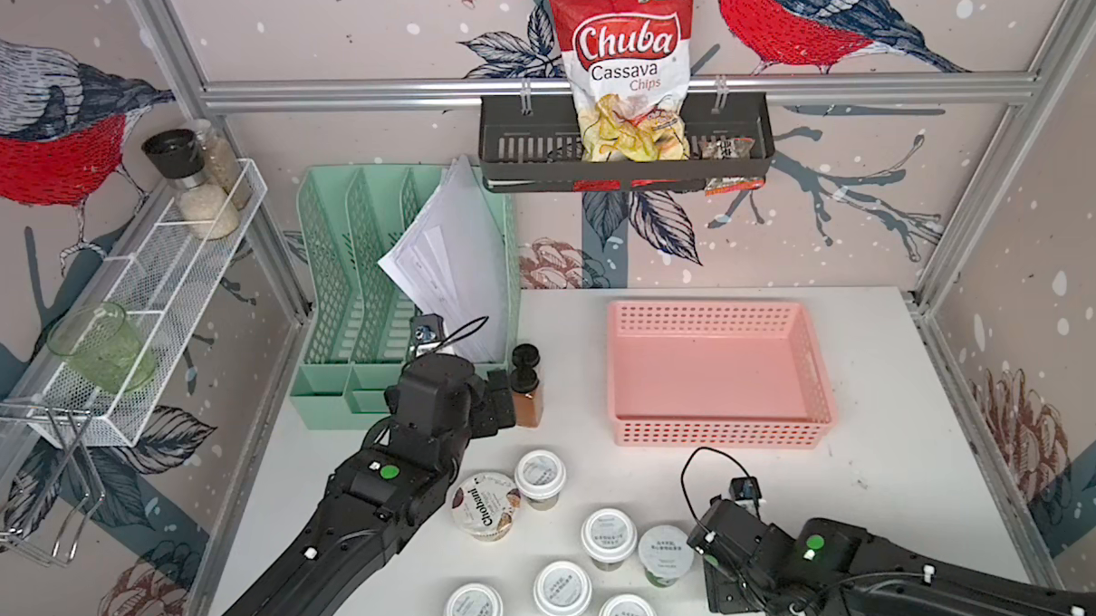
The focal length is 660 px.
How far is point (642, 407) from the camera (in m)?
1.060
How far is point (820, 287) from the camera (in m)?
1.258
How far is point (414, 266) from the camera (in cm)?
92.8
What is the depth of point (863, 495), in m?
0.987
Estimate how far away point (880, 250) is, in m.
1.224
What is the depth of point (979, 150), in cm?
106.6
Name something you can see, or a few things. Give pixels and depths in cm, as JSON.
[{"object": "red Chuba cassava chips bag", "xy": [627, 112], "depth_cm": 86.9}, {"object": "green plastic file organizer", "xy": [352, 307], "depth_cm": 123.2}, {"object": "pink plastic basket", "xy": [688, 373], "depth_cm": 113.5}, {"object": "brown foil-lid yogurt cup", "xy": [485, 505], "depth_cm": 91.3}]
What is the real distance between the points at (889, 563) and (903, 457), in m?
0.527
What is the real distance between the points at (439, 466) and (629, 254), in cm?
72.1
